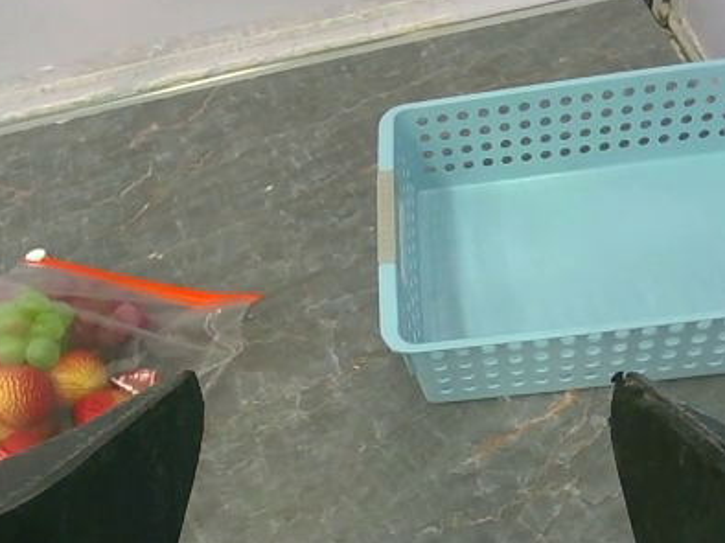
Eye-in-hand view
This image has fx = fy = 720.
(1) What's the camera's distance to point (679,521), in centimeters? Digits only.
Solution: 10.7
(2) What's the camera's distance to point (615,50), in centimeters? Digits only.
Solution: 63.9
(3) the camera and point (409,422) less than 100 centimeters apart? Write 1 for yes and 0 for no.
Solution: 1
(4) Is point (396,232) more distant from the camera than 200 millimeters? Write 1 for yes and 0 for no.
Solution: 1
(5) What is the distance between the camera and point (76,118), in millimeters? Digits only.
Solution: 739
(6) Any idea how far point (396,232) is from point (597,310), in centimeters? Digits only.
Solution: 14.8
